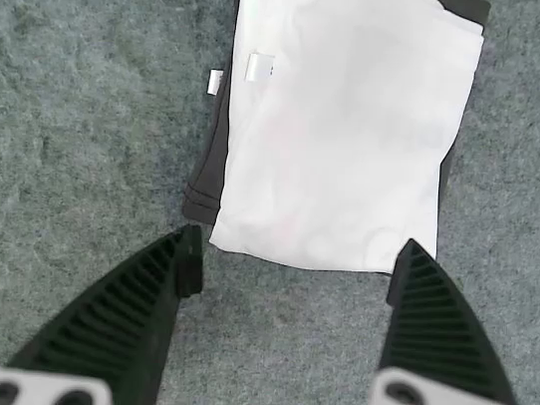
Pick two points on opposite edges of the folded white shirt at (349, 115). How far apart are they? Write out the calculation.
Physical size ≈ 13.9 cm
Endpoints: (221, 85), (455, 141)
Apparent size = sqrt((455 - 221)^2 + (141 - 85)^2) = 241 px
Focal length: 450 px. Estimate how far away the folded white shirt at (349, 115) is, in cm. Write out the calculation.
Depth = focal length * physical size / apparent size = 450 * 13.9 / 241 = 26.0 cm
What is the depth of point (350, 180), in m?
0.243
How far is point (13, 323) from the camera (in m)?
0.269
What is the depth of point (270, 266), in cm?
29.1
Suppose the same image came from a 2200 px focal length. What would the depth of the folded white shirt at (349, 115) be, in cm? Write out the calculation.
Depth = focal length * physical size / apparent size = 2200 * 13.9 / 241 = 126.9 cm
